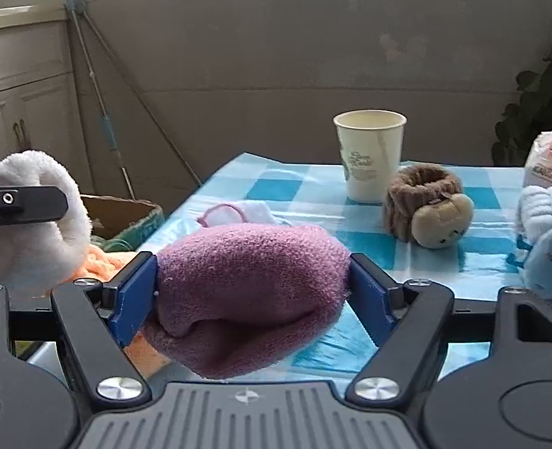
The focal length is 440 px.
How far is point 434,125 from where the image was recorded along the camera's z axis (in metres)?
0.97

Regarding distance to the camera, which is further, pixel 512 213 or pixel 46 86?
pixel 46 86

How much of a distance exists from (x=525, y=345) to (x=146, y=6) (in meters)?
1.26

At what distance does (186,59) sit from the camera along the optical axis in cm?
111.0

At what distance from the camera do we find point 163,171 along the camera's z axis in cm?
127.4

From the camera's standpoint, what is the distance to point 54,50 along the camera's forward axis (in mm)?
1145

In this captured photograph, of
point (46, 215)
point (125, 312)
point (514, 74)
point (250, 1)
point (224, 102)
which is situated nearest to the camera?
point (125, 312)

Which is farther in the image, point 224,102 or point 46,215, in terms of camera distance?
point 224,102

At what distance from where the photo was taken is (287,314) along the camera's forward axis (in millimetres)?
119

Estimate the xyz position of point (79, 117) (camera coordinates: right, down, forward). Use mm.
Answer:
(-638, -333, 1295)

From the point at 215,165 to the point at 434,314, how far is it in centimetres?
116.4

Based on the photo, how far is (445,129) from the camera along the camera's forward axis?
0.97m

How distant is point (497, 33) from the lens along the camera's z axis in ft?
2.71

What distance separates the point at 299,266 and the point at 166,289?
1.49 inches

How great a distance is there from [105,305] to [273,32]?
1.03m

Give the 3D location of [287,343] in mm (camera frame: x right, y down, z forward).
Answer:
(3, 34, 122)

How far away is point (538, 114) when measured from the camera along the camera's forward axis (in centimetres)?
77.1

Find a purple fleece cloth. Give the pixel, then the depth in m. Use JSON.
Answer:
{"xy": [252, 295], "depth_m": 0.119}
